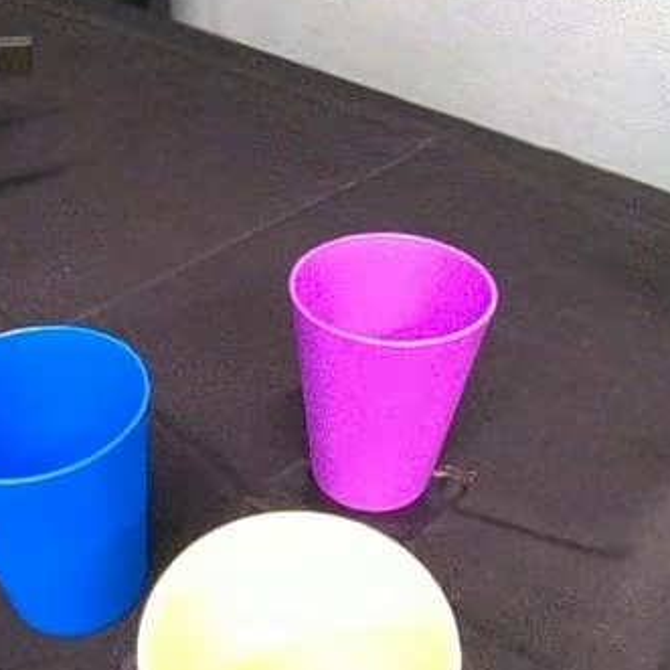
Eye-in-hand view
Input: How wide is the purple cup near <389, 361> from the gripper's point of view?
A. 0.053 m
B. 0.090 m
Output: A. 0.053 m
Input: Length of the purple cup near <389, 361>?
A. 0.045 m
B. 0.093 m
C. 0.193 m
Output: B. 0.093 m
